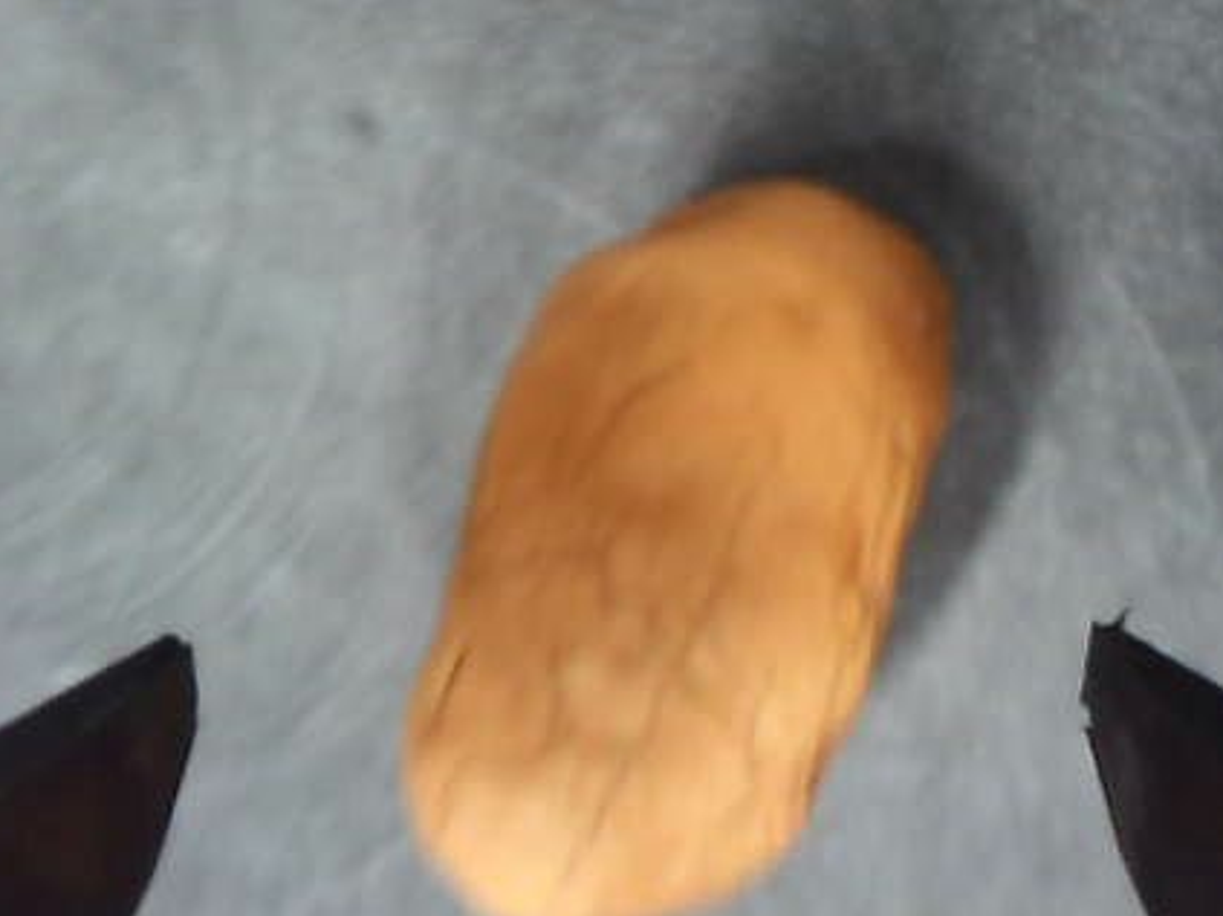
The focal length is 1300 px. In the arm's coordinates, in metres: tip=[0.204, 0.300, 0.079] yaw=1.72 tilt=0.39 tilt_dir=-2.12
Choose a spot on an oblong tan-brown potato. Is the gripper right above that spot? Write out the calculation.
Oblong tan-brown potato: at (715, 426)
Where the gripper would land: (679, 640)
Gap right in the picture ≈ 0.003 m
Gap up in the picture ≈ 0.023 m
Picture right, in the arm's axes = (cos(yaw), sin(yaw)) = (cos(1.72), sin(1.72)) = (-0.149, 0.989)
Picture up, in the arm's axes = (-sin(yaw), cos(yaw)) = (-0.989, -0.149)
Move = gap right × picture right + gap up × picture up = 0.003 × (-0.149, 0.989) + 0.023 × (-0.989, -0.149) = (-0.023, 0.000) m
Target = tip + move = (0.204, 0.300) + (-0.023, 0.000) = (0.181, 0.300) m
Distance to move = √((-0.023)² + 0.000²) = 0.023 m
Lined up (within 0.02 m)? 0.023 ≥ 0.02, so no
